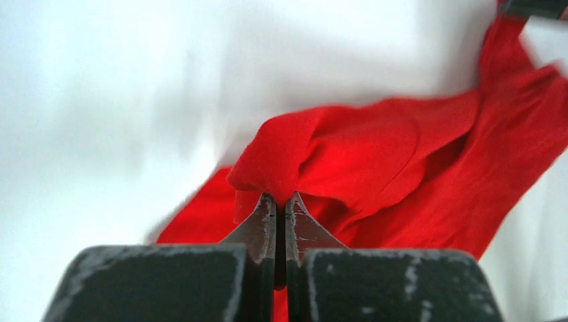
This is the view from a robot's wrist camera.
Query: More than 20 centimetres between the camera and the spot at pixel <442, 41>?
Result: yes
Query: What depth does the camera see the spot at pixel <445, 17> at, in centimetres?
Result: 31.8 centimetres.
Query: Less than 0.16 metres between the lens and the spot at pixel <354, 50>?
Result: no
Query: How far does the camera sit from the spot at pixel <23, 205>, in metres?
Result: 0.193 metres, roughly.
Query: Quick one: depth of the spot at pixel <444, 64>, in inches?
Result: The spot at pixel <444, 64> sits about 12.7 inches away.
